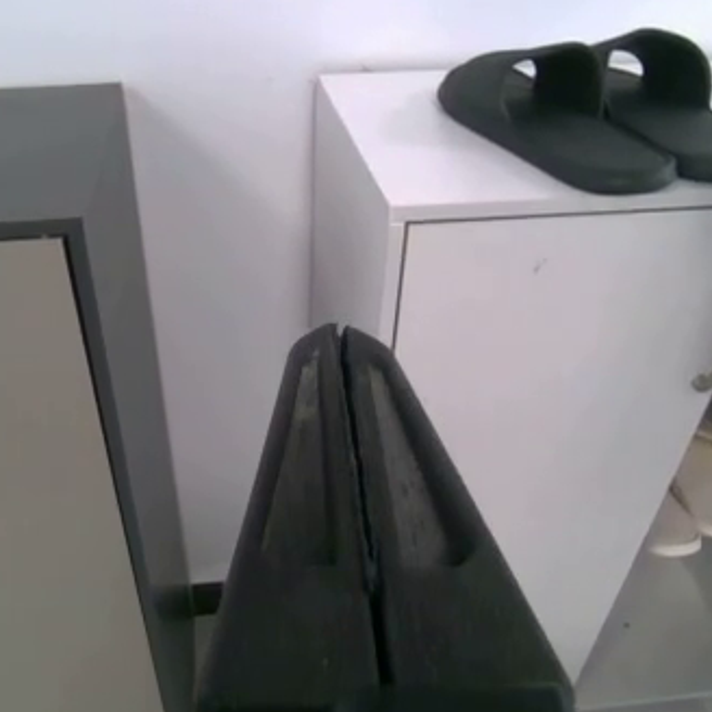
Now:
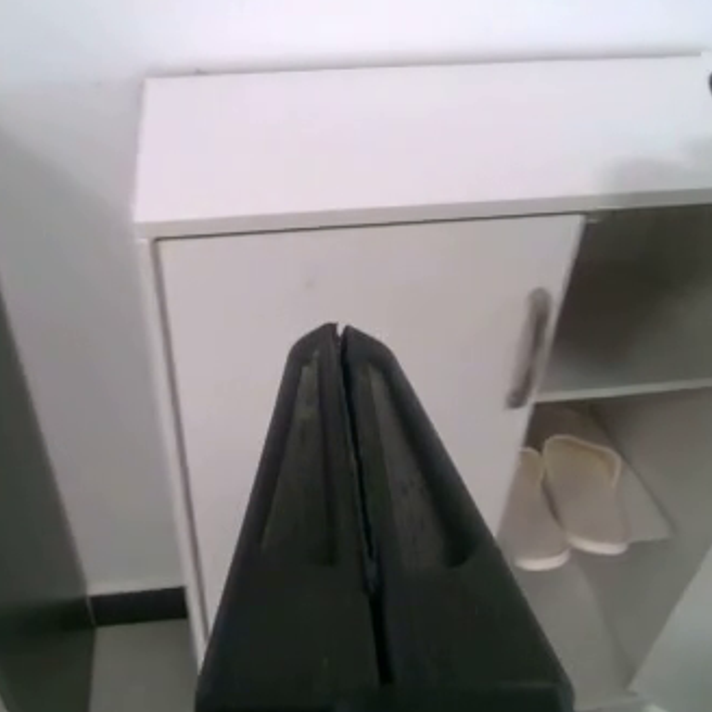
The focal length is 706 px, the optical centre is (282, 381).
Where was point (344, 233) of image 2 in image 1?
[580, 220]
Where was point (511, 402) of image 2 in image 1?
[696, 386]
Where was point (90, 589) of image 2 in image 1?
[192, 578]
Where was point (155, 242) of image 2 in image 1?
[406, 225]
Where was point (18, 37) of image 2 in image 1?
[201, 33]
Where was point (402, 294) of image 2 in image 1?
[620, 280]
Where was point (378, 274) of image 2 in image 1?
[603, 260]
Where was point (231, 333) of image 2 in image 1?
[456, 315]
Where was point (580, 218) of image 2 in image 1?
out of view
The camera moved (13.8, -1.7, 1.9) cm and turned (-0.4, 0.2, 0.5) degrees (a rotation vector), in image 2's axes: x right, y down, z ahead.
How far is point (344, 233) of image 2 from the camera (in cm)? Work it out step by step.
In image 1: (580, 220)
Lens distortion: small
Without the rotation = (580, 220) rotated by (0.4, -0.2, -0.5) degrees = (576, 212)
Shift in x = 576 - 344 = 232 px
Pixels from centre = 576 - 282 = 294 px
Depth = (focal length * move right - pixels from centre * move ahead) / shift = (706 * 13.8 - 294 * 1.9) / 232 = (9742.8 - 558.6) / 232 = 9184.2 / 232 = 39.6 cm
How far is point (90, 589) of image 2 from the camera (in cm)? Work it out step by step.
In image 1: (192, 578)
Lens distortion: small
Without the rotation = (192, 578) rotated by (0.4, -0.2, -0.5) degrees = (191, 574)
Shift in x = 191 - 90 = 101 px
Pixels from centre = 191 - 282 = -91 px
Depth = (focal length * move right - pixels from centre * move ahead) / shift = (706 * 13.8 - (-91) * 1.9) / 101 = (9742.8 - (-172.9)) / 101 = 9915.7 / 101 = 98.2 cm
